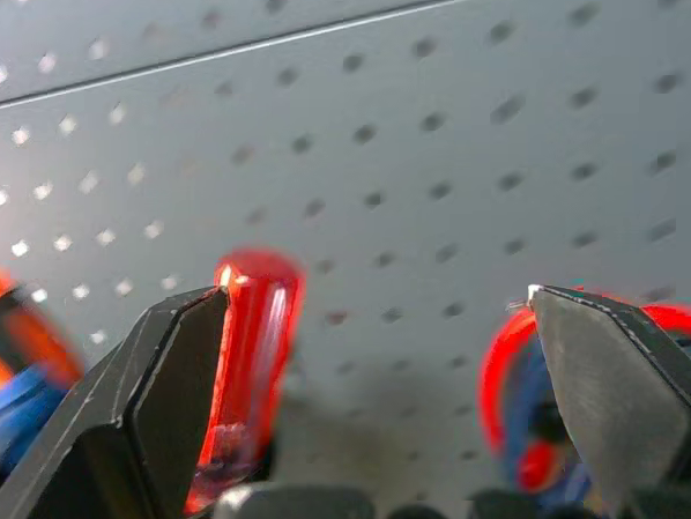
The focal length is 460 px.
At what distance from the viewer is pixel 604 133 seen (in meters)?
0.146

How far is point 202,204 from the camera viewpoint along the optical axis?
0.609 feet

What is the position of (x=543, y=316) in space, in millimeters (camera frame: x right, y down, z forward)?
(44, 13, 102)

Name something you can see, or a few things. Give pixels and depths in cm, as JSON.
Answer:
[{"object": "red-handled screwdriver", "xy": [251, 353], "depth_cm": 12.0}]

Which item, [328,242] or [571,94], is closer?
[571,94]

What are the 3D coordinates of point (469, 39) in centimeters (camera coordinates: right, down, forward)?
(4.0, -7.1, 14.6)

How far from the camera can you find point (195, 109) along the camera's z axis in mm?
174

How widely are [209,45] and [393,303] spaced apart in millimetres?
118

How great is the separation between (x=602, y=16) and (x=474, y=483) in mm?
186

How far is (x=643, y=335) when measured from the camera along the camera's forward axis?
0.247 ft

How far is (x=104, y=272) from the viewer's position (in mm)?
208

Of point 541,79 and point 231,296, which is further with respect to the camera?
point 541,79

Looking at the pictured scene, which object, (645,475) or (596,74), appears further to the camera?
(596,74)

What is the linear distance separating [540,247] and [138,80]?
0.163 metres

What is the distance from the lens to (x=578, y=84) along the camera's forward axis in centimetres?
14.3

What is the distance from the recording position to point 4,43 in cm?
18.3

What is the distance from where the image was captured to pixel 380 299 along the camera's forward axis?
0.596 feet

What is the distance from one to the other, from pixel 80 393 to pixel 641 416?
0.085 meters
